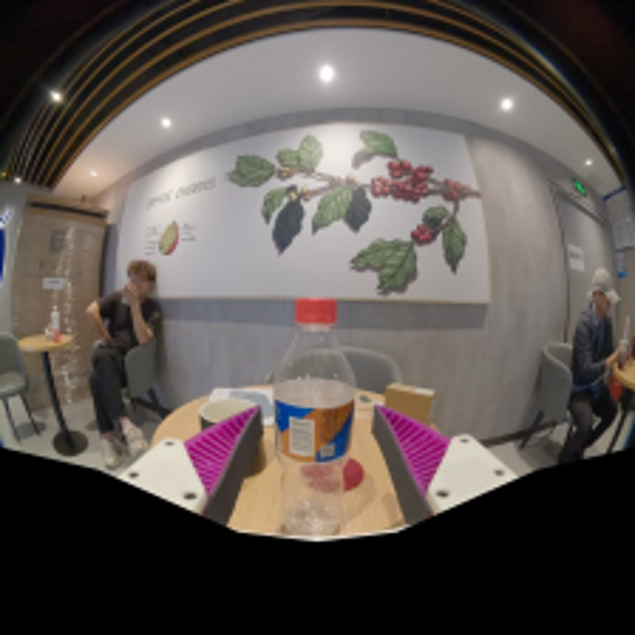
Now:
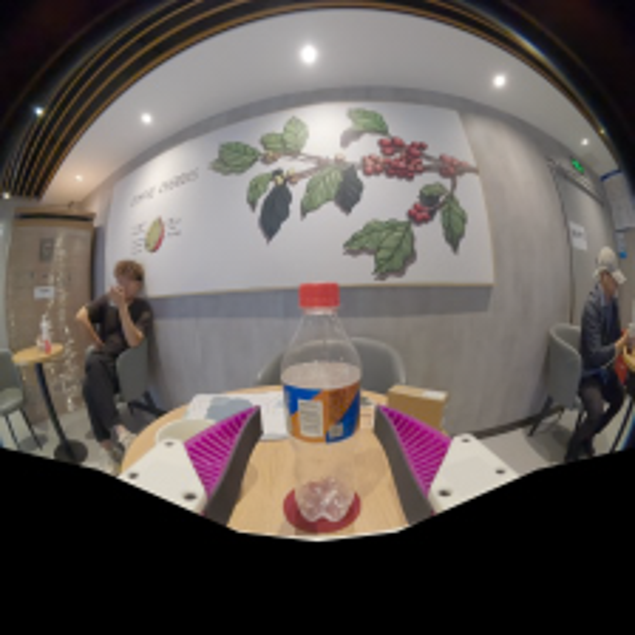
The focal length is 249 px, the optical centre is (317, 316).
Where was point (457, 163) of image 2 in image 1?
[461, 187]
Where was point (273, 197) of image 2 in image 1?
[287, 211]
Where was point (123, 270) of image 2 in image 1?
[137, 270]
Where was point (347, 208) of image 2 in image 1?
[355, 226]
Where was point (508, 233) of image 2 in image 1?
[506, 255]
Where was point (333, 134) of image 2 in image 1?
[345, 154]
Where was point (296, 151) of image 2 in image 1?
[310, 169]
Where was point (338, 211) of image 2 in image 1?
[347, 228]
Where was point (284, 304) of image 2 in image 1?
[292, 313]
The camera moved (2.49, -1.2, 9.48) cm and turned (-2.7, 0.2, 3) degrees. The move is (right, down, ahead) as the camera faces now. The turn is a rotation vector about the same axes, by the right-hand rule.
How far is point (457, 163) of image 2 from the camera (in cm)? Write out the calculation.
Match in image 1: (461, 187)
Lens distortion: too large to triangulate
Depth ≈ 106.7 cm
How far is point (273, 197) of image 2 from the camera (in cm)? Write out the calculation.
Match in image 1: (287, 211)
Lens distortion: too large to triangulate
Depth ≈ 128.0 cm
